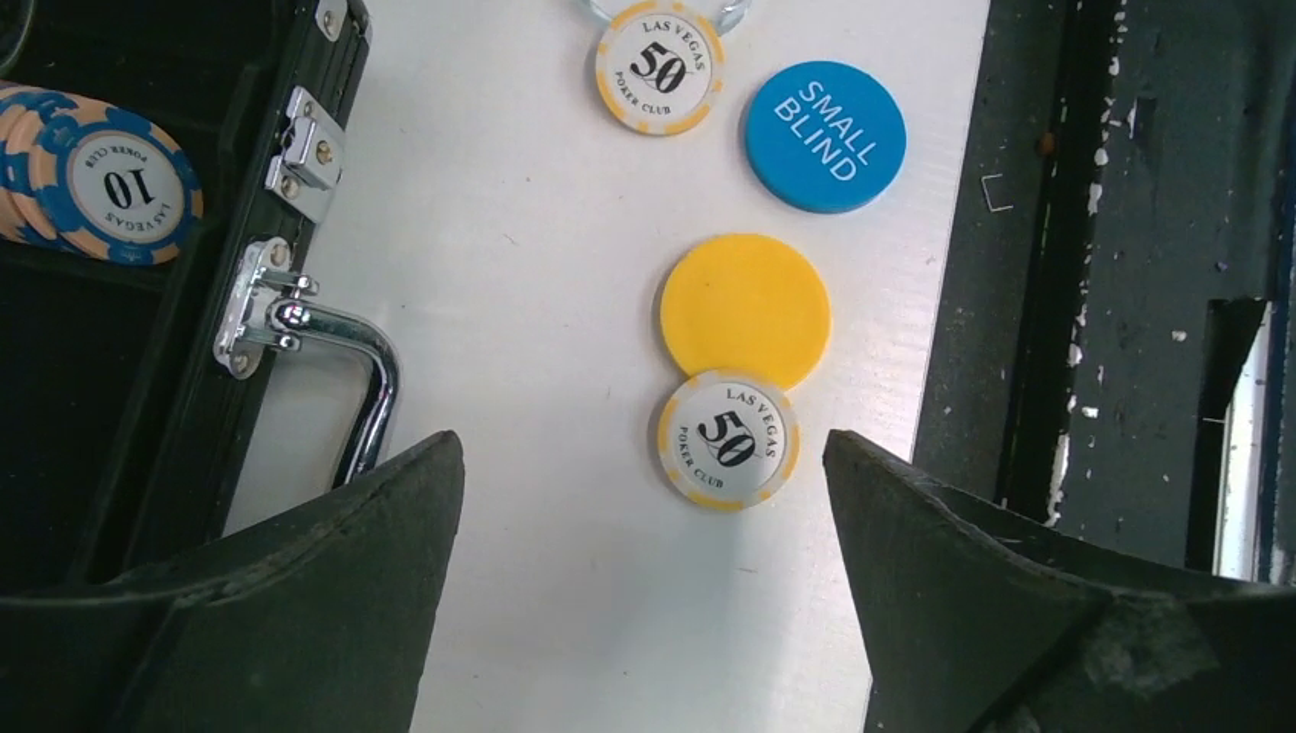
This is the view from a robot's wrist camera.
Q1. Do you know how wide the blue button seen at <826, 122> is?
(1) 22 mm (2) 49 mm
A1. (2)

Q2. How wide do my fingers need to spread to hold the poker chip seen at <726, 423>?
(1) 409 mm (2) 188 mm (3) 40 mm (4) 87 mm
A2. (3)

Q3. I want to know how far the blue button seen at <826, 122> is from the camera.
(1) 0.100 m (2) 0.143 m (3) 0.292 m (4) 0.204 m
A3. (4)

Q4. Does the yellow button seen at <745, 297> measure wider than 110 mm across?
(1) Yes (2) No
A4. (2)

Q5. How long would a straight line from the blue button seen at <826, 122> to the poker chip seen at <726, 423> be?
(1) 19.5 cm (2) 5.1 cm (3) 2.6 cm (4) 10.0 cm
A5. (4)

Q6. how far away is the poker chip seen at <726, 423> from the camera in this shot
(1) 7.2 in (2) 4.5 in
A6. (1)

